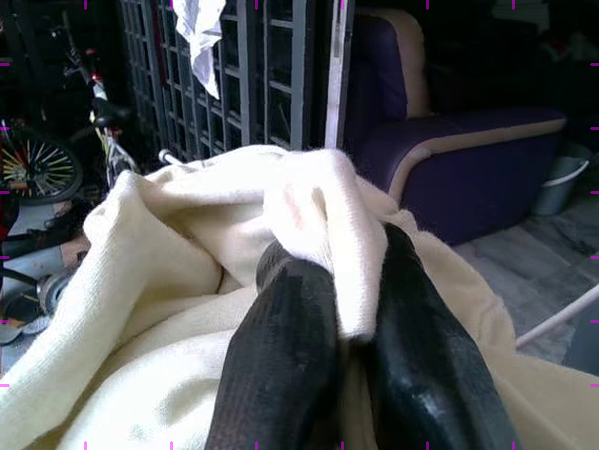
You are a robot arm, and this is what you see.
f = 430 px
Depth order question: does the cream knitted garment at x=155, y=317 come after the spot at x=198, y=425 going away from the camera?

Yes

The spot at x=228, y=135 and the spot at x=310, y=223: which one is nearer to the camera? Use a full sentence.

Of the spot at x=310, y=223 and the spot at x=228, y=135, the one nearer the lens is the spot at x=310, y=223.

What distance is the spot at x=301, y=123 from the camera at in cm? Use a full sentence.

Relative to the camera, the spot at x=301, y=123 sits at a depth of 96.1 cm.

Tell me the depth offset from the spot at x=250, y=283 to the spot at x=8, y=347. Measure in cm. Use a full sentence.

Depth-wise, the spot at x=8, y=347 exceeds the spot at x=250, y=283 by 107.6 cm.

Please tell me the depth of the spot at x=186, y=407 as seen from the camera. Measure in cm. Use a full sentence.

In this image, the depth of the spot at x=186, y=407 is roughly 7.5 cm.

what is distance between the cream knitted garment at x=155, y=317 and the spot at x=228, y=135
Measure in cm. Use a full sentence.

The straight-line distance between the cream knitted garment at x=155, y=317 and the spot at x=228, y=135 is 120.6 cm.

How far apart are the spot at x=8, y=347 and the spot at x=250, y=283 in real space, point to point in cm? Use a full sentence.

The distance of the spot at x=8, y=347 from the spot at x=250, y=283 is about 137.1 cm.

